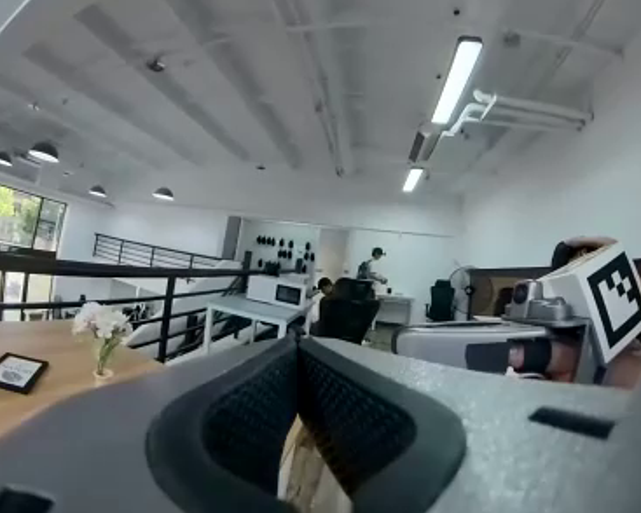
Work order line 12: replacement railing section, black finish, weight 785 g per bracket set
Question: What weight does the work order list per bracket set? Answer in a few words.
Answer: 785 g

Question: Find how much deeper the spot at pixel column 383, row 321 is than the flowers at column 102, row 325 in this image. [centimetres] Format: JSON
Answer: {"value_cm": 544}

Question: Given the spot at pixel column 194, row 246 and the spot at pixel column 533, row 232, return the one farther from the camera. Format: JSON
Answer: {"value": "spot at pixel column 194, row 246"}

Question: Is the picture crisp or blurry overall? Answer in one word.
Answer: Blurry

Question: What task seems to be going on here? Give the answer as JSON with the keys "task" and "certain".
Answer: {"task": "unclear; the gripper is not visibly handling any object", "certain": false}

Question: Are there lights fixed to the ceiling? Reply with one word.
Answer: Yes

